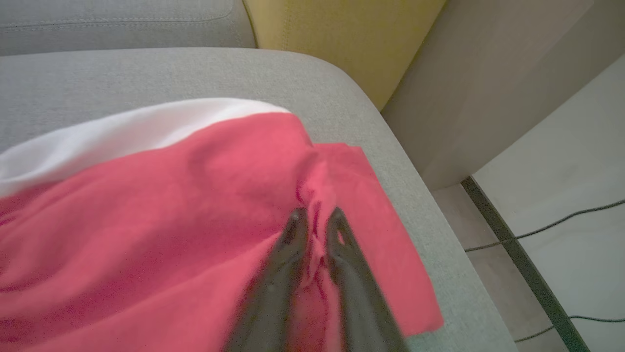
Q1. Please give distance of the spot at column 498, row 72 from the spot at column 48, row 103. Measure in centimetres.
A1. ~55.2 cm

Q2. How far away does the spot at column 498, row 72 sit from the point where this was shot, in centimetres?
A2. ~36.7 cm

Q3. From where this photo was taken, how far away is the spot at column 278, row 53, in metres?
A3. ~0.322 m

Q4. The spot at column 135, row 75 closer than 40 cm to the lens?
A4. yes

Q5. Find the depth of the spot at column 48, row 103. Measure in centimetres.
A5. ~18.3 cm

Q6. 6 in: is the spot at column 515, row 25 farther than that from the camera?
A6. yes

